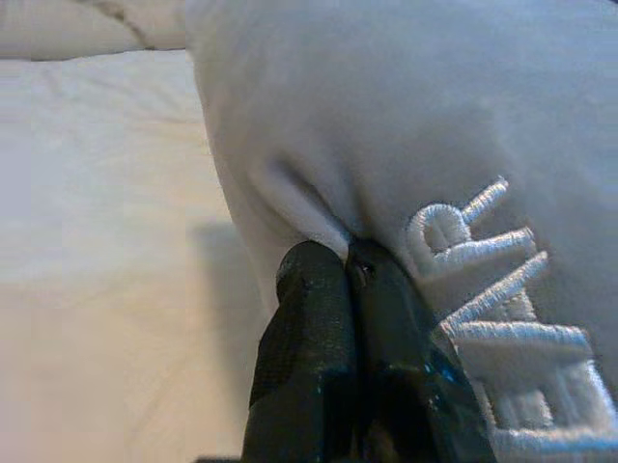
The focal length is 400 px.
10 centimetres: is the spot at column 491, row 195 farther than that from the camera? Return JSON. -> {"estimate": false}
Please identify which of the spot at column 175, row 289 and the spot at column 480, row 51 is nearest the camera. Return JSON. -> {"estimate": "spot at column 480, row 51"}
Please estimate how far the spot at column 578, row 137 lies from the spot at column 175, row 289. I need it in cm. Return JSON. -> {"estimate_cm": 31.9}
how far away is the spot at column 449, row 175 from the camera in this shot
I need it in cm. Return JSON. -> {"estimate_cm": 8.2}
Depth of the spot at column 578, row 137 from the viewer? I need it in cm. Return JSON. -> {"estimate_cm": 8.3}
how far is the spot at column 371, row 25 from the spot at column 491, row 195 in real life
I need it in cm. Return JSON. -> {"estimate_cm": 5.7}
